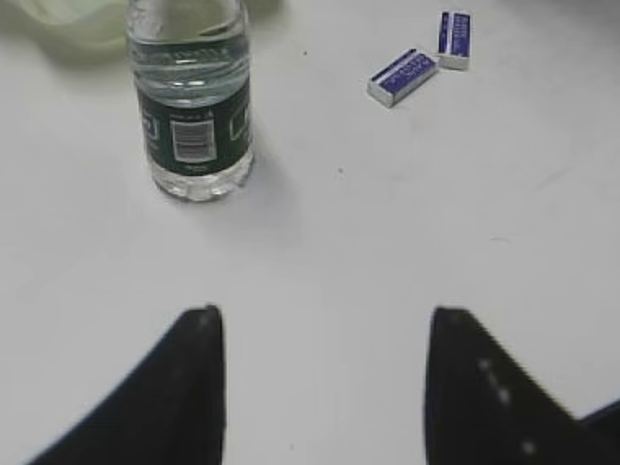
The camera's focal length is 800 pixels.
For the log: distance between the point at 472,310 and the point at 491,113, in cm? -> 14.2 centimeters.
Tell me how far into the scene the point at 491,113 sits, measured from the camera. Measure in cm. -> 48.9 centimeters.
How far is the point at 472,310 from where the picture was taken, in cm? -> 40.6 centimeters.
